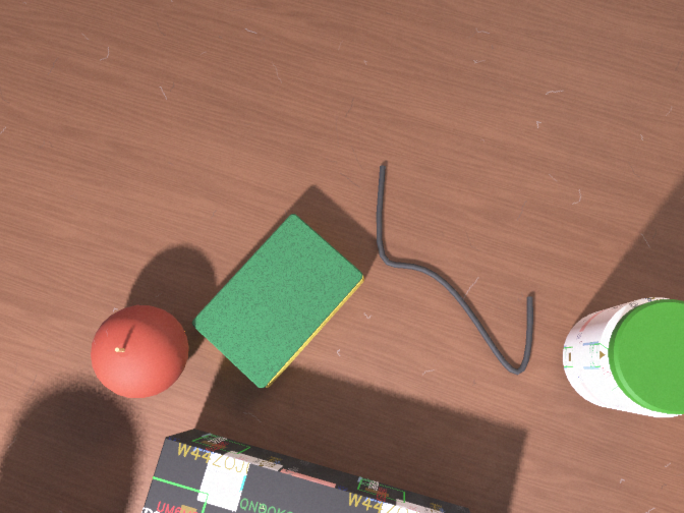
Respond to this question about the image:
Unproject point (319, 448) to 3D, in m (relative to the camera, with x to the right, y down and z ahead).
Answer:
(-0.017, 0.142, 0.494)

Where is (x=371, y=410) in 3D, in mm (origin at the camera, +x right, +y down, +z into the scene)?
(22, 115, 495)

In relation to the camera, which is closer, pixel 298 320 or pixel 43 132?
pixel 298 320

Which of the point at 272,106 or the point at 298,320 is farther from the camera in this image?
the point at 272,106

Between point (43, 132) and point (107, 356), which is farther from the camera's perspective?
point (43, 132)

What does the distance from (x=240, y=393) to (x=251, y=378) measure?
0.100ft

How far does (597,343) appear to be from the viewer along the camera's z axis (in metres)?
0.398

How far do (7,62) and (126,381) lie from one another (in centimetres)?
29.8

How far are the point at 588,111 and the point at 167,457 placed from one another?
40.2 cm

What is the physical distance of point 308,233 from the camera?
0.496m

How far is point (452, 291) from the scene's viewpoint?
50.0cm

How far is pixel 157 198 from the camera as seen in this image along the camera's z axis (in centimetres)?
53.7

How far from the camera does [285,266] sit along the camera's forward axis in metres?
0.494

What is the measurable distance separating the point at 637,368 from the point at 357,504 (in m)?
0.192

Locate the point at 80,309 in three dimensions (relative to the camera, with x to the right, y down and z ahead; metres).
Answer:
(-0.201, 0.041, 0.528)

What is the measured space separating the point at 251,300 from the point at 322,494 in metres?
0.146

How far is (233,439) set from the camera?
1.644 feet

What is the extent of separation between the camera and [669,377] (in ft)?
1.205

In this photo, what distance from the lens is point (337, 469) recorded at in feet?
1.609

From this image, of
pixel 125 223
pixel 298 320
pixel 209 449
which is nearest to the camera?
pixel 209 449

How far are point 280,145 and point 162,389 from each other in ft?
0.678

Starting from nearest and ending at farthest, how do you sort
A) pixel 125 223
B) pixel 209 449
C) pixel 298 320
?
pixel 209 449 → pixel 298 320 → pixel 125 223

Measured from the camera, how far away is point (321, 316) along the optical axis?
48.5 centimetres
